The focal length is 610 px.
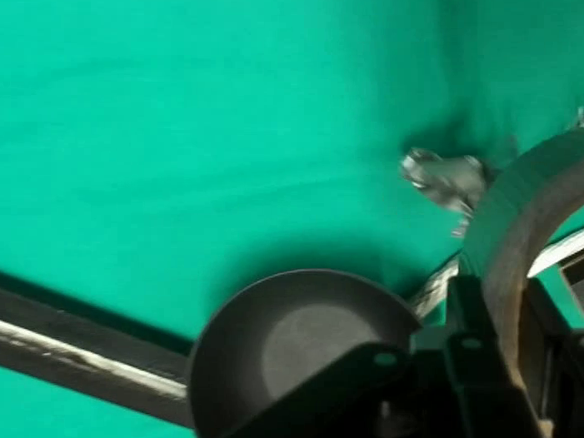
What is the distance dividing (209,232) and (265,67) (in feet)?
0.40

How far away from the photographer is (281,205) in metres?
0.42

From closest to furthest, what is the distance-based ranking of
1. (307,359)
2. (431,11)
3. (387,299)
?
(431,11)
(387,299)
(307,359)

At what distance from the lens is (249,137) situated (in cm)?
39.5

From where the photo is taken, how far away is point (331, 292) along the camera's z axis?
1.359 ft

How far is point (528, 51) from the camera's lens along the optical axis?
1.169 ft

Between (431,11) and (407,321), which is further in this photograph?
(407,321)

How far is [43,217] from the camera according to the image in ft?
1.41

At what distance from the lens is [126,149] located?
40.3 cm

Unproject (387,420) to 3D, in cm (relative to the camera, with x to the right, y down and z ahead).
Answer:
(1.8, 3.9, 11.5)

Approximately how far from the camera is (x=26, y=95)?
15.32 inches

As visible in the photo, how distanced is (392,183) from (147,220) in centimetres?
16.5

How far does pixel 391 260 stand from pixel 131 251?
0.18 metres

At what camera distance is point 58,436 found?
0.53 meters

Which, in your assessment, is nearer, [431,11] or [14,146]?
[431,11]

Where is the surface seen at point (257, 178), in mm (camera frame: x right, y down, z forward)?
(-21, -26, 408)

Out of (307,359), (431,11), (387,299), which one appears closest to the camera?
(431,11)

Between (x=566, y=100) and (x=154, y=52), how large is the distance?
0.824 ft

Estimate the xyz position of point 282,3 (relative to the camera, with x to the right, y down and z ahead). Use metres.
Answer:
(-0.004, -0.122, 0.355)

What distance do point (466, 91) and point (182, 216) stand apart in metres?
0.20

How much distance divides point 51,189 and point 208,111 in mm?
116

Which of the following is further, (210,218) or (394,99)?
(210,218)

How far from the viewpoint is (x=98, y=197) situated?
1.376 feet
